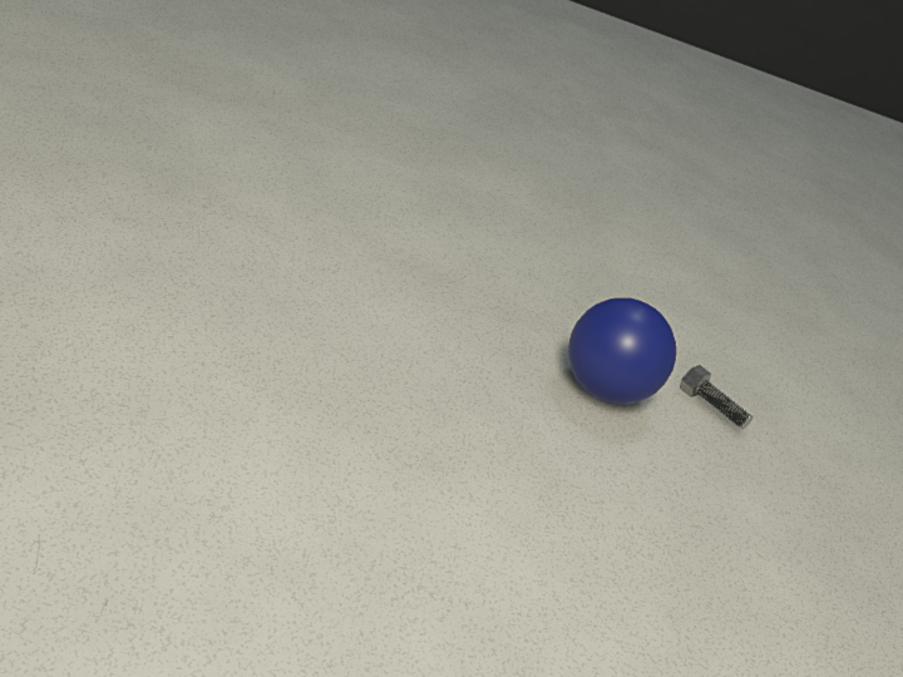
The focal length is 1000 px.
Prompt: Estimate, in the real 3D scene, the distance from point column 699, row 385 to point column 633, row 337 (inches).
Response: 2.7 inches

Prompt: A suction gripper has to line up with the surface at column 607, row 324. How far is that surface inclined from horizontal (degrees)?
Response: 48°

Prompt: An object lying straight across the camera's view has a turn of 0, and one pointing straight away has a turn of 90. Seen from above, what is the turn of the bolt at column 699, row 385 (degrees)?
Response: 47°

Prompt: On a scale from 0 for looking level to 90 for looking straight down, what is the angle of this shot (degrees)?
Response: 31°

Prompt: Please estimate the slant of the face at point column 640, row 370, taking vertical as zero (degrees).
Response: 15°

